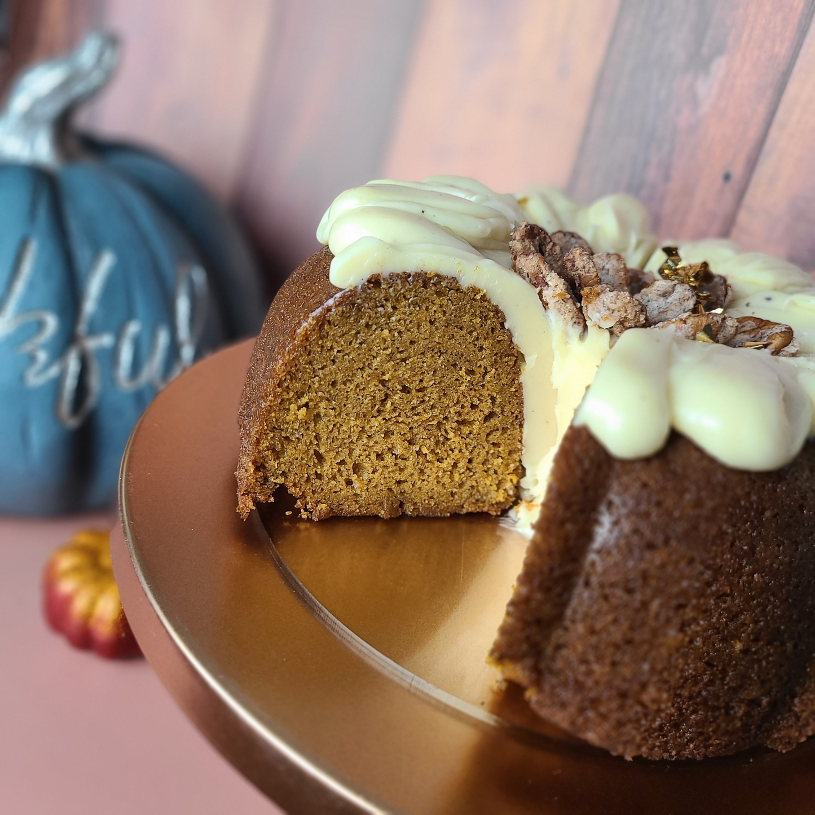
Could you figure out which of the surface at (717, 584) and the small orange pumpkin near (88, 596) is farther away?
The small orange pumpkin near (88, 596)
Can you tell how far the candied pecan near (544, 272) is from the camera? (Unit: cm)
39 centimetres
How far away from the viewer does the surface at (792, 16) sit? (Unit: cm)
44 centimetres
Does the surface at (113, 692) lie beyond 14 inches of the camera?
Yes
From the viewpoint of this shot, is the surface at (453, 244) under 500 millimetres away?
Yes
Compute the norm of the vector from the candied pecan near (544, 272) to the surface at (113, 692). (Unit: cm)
26 centimetres
